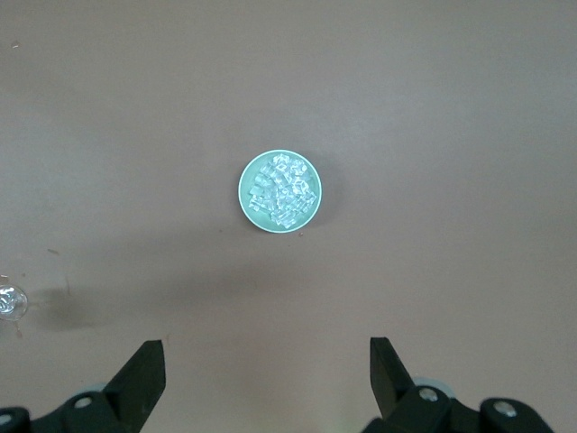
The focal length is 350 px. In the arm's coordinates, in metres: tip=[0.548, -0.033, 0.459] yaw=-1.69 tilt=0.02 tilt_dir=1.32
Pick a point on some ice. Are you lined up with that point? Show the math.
Ice: pixel (283, 189)
Spot straight below the gripper: (286, 225)
Gap right in the picture ≈ -0.004 m
Gap up in the picture ≈ 0.059 m
Picture right, in the arm's axes = (cos(yaw), sin(yaw)) = (cos(-1.69), sin(-1.69)) = (-0.119, -0.993)
Picture up, in the arm's axes = (-sin(yaw), cos(yaw)) = (0.993, -0.119)
Move = gap right × picture right + gap up × picture up = -0.004 × (-0.119, -0.993) + 0.059 × (0.993, -0.119) = (0.059, -0.003) m
New position = tip + move = (0.548, -0.033) + (0.059, -0.003) = (0.607, -0.036) m
Distance to move = √(0.059² + (-0.003)²) = 0.059 m
Lined up (within 0.02 m)? 0.059 ≥ 0.02, so no
